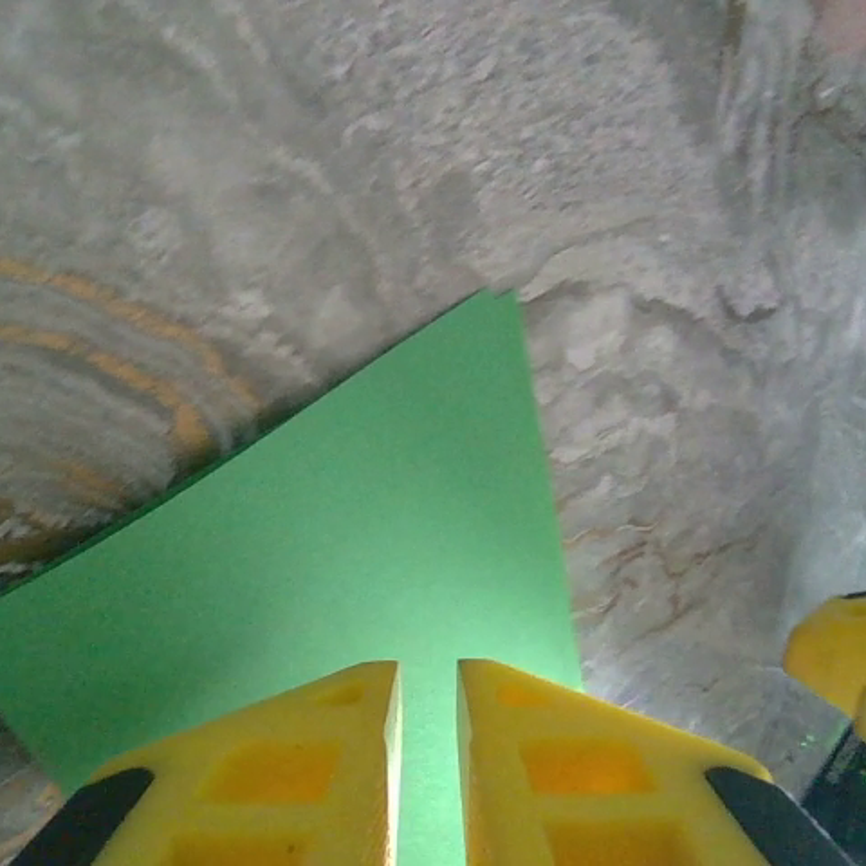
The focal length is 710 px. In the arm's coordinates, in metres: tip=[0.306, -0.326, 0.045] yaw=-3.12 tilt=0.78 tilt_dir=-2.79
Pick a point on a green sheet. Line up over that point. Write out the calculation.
Green sheet: pixel (381, 527)
Going straight down, the gripper lands at: (309, 628)
Offset right in the picture ≈ 0.014 m
Offset up in the picture ≈ 0.013 m
Picture right, in the arm's axes = (cos(yaw), sin(yaw)) = (cos(-3.12), sin(-3.12)) = (-1.000, -0.022)
Picture up, in the arm's axes = (-sin(yaw), cos(yaw)) = (0.022, -1.000)
Move = offset right · picture right + offset up · picture up = 0.014 · (-1.000, -0.022) + 0.013 · (0.022, -1.000) = (-0.014, -0.013) m
Goal = tip + move = (0.306, -0.326) + (-0.014, -0.013) = (0.292, -0.339) m
Distance to move = √((-0.014)² + (-0.013)²) = 0.019 m
Already lined up (within 0.02 m)? 0.019 < 0.02, so yes
